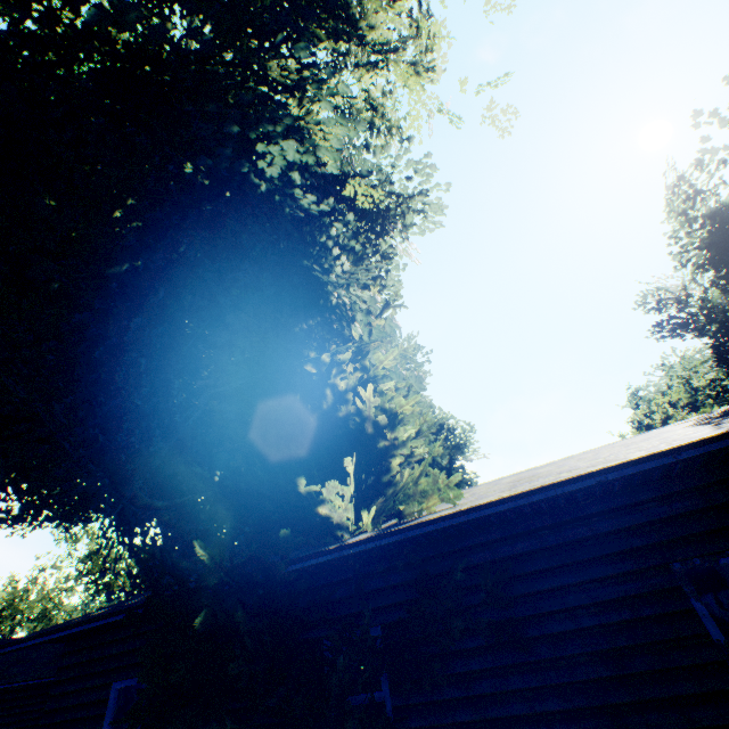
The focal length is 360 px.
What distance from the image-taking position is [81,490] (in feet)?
22.0

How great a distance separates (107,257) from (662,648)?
11.9 metres

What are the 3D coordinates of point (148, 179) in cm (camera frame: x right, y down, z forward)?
(-460, -395, 777)

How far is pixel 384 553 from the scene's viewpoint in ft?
19.6

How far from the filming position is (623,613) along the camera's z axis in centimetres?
441

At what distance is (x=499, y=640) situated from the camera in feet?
15.6

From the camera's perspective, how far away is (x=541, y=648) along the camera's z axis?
181 inches

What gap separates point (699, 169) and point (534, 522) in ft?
102

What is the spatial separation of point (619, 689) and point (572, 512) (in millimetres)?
1901

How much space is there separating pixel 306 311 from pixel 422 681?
7.04 metres

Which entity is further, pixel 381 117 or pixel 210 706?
pixel 381 117

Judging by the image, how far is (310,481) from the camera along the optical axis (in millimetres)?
7484

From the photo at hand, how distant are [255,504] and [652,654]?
641cm

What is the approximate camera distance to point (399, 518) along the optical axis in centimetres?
602

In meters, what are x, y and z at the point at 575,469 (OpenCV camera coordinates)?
(2.89, 1.44, 4.99)

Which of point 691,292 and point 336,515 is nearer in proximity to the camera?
point 336,515

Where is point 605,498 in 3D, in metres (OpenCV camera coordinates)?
(3.35, 1.86, 5.07)

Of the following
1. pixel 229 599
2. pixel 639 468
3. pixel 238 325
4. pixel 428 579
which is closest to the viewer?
pixel 639 468

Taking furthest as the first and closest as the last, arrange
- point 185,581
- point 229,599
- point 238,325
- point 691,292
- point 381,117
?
point 691,292 > point 381,117 > point 238,325 > point 185,581 > point 229,599

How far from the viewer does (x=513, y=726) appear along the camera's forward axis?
436cm

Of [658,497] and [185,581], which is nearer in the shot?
[658,497]

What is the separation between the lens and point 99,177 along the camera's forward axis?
20.0 feet

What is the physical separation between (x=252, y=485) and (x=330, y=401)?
97.9 inches
